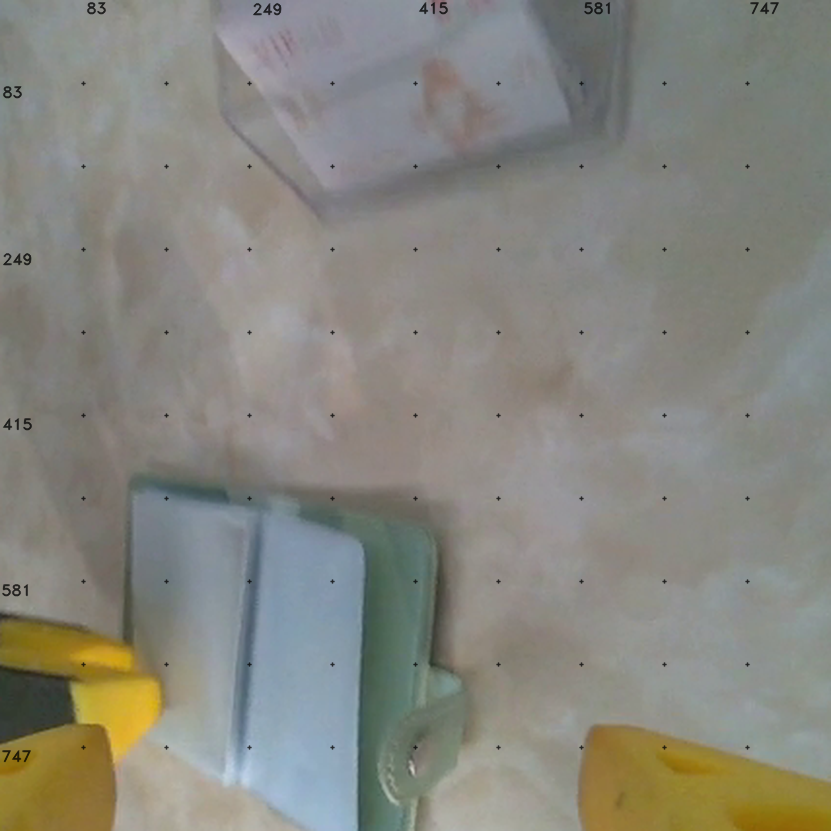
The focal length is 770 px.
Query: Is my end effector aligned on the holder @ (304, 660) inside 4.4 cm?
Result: no
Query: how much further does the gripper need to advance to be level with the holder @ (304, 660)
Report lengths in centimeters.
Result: 11.8
